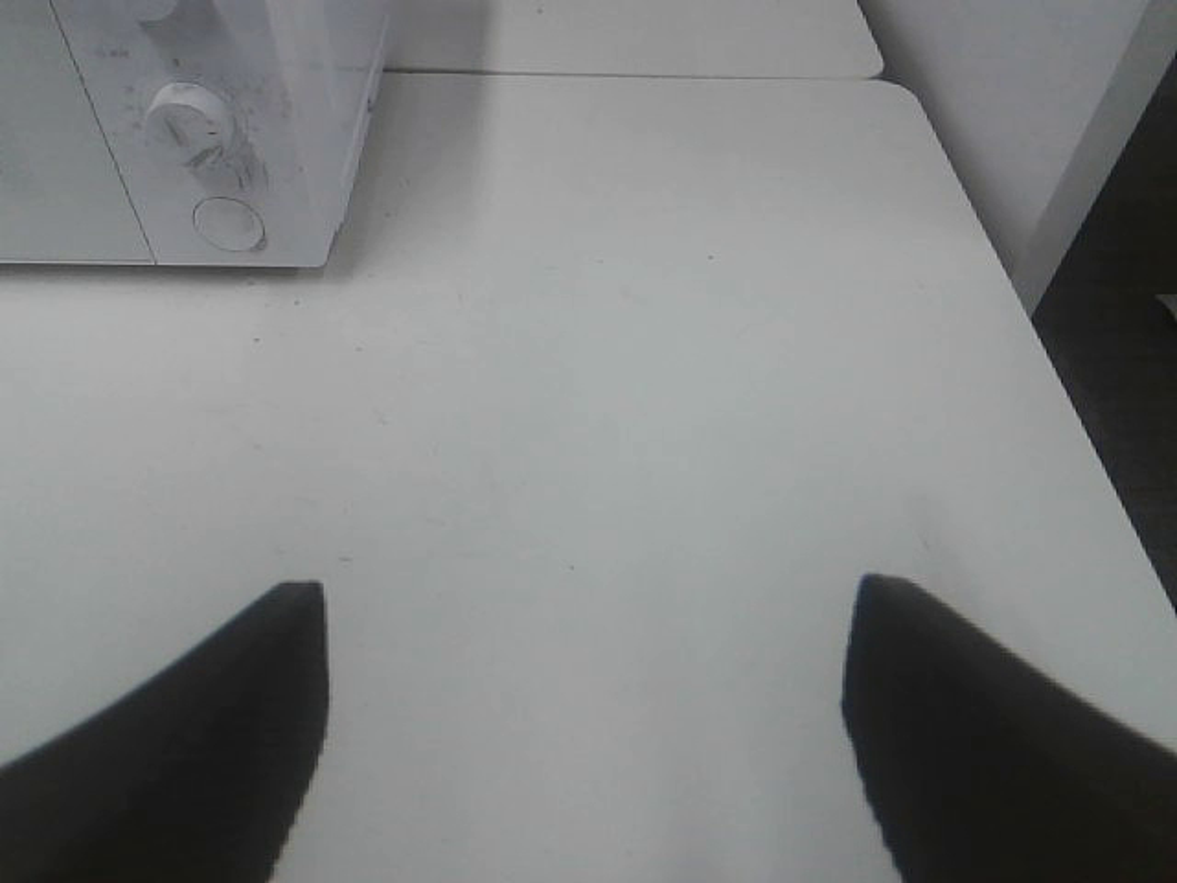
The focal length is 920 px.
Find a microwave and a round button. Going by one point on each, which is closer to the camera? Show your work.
Microwave: at (186, 133), depth ≈ 43.2 cm
Round button: at (227, 221), depth ≈ 48.9 cm
Compare the depths: 43.2 < 48.9
Closer: microwave
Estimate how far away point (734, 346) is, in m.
0.502
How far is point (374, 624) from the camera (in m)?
0.384
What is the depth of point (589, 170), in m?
0.612
